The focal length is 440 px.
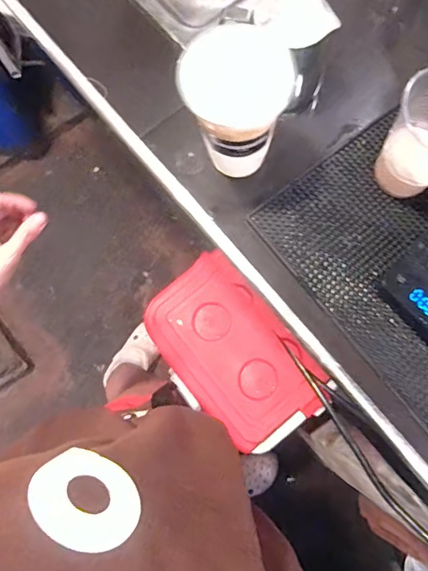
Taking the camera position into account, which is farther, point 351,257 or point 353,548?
point 353,548

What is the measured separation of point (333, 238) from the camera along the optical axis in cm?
43.0

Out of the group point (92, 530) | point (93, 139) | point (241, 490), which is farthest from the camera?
point (93, 139)

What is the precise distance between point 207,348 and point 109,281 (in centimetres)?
60.1

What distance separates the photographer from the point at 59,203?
1.412 m

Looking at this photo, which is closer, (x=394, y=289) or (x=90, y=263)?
(x=394, y=289)

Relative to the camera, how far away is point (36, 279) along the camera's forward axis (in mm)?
1338

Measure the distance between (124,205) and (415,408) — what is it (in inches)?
46.66

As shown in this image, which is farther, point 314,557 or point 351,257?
point 314,557

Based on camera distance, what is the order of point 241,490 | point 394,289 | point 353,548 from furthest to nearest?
point 353,548 > point 394,289 > point 241,490

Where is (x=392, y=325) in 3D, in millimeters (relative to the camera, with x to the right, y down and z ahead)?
(169, 37, 410)

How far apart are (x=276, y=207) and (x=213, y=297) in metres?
0.453

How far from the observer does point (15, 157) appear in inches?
56.14

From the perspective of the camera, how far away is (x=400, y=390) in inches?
15.74

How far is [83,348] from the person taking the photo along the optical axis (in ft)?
4.314

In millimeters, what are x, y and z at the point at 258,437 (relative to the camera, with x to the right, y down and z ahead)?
(84, 278, 823)

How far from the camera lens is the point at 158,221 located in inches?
55.21

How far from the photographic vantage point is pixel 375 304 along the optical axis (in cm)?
41.5

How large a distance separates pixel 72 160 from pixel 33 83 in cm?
25.4

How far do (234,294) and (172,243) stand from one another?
0.550 m

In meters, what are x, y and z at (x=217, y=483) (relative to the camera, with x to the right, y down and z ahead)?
(0.003, 0.135, 0.310)

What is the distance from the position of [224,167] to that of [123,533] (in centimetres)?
32.8

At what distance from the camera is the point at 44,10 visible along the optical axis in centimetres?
168.2
